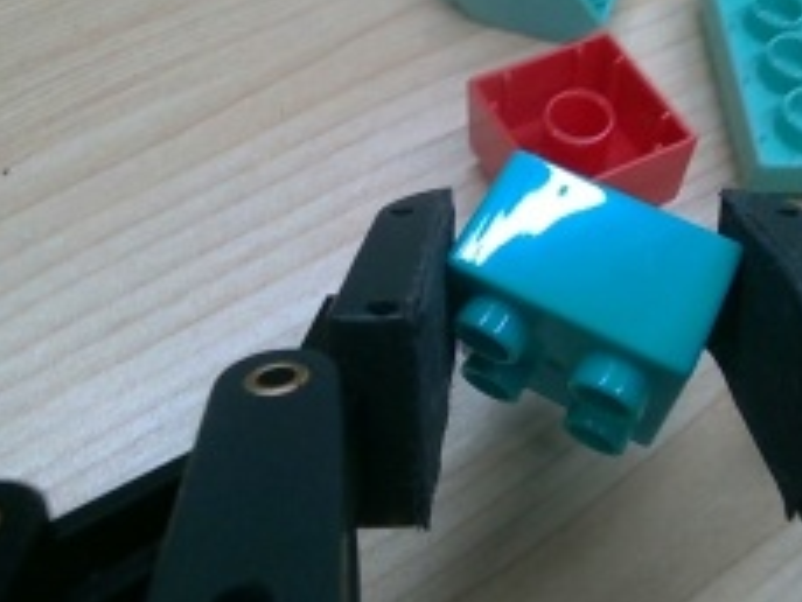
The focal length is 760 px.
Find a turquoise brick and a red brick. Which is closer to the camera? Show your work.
Turquoise brick: pixel (593, 292), depth ≈ 8.3 cm
Red brick: pixel (576, 117), depth ≈ 14.7 cm
Depths: 8.3 < 14.7
Closer: turquoise brick
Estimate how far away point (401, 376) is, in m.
0.071
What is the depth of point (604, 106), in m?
0.143
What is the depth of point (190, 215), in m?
0.152
